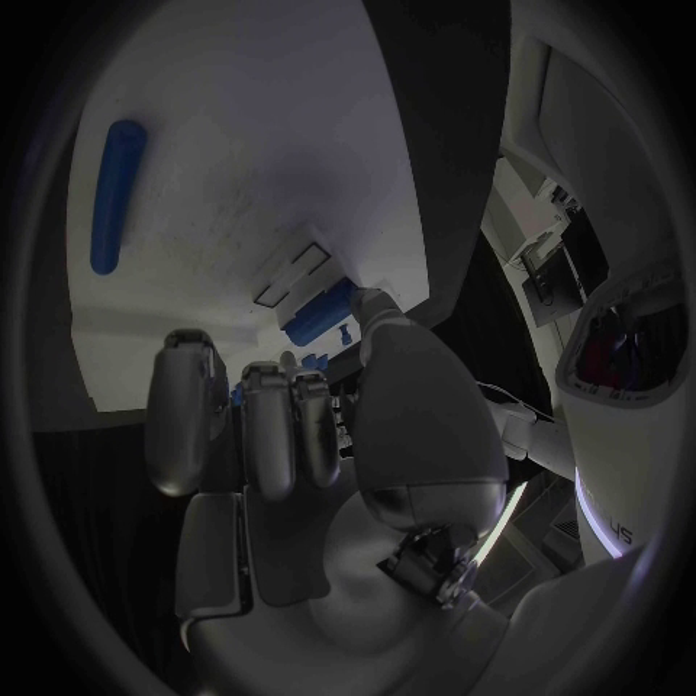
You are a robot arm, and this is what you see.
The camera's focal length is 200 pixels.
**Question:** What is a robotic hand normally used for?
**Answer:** Gripping and handling objects.

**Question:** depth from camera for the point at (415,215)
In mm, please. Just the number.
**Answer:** 131

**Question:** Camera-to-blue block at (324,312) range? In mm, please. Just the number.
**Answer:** 140

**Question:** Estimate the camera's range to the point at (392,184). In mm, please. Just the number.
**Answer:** 100

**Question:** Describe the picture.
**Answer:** A dim fisheye view shows a grey robotic hand by a white table with blue objects on it, with part of a robot's body at the right.

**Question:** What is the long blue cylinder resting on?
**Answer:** The long blue cylinder is resting on a white tabletop.

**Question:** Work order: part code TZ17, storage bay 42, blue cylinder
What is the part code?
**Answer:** TZ17

